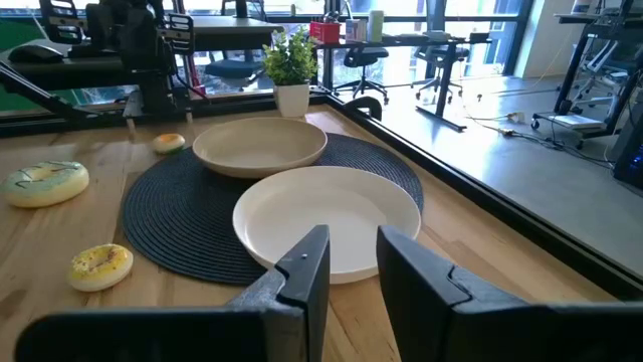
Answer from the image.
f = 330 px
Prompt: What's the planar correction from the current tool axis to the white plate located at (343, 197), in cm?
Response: 0.8 right, 10.6 down

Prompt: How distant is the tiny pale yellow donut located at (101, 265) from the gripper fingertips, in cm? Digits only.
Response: 27.2

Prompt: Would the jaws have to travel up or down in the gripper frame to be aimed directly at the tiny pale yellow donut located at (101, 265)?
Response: down

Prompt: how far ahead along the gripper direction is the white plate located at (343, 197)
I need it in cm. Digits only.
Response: 27.9

